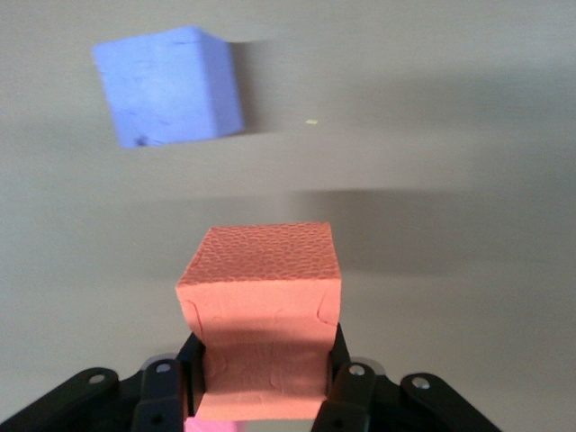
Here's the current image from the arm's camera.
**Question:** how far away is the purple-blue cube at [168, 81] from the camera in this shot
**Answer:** Approximately 18.8 centimetres.

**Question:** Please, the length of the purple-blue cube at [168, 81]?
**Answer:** Approximately 8.0 centimetres.

